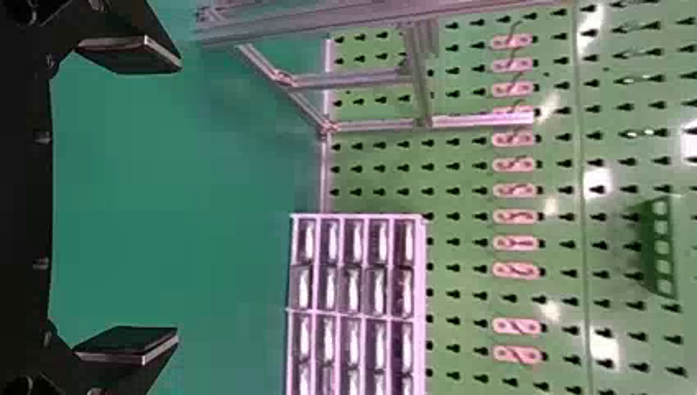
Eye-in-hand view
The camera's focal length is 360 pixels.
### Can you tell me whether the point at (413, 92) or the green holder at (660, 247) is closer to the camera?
green holder at (660, 247)

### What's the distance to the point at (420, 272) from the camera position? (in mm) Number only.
567

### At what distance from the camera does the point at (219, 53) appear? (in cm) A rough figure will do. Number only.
42

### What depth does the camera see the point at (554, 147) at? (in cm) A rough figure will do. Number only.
64

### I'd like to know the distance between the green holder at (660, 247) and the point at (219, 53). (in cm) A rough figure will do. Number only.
67

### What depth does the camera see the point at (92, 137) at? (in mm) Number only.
274

